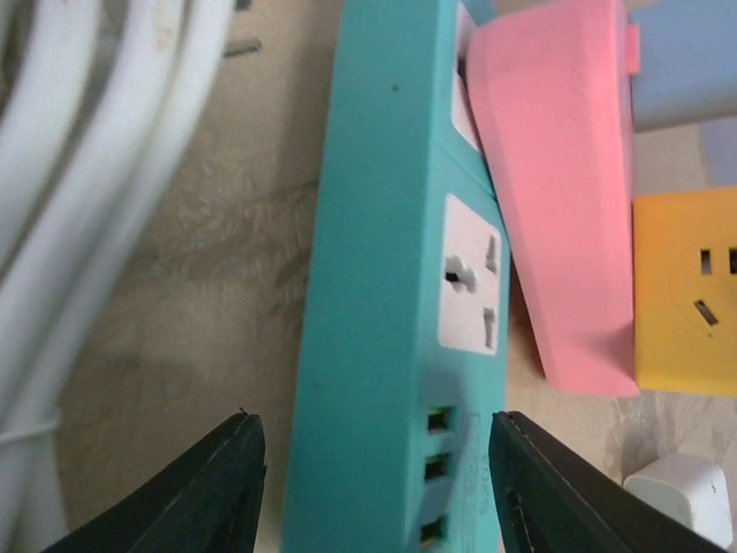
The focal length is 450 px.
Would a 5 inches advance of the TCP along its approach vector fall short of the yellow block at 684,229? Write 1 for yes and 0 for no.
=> 0
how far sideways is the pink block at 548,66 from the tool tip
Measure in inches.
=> Right 1.4 inches.
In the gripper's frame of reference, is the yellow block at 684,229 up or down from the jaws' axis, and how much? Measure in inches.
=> Up 1.1 inches.
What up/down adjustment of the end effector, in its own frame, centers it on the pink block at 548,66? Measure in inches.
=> Up 2.8 inches.
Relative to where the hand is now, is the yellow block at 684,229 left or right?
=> Right.
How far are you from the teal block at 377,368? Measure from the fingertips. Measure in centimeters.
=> 1.7 centimeters.
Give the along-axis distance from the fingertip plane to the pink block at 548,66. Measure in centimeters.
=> 3.5 centimeters.
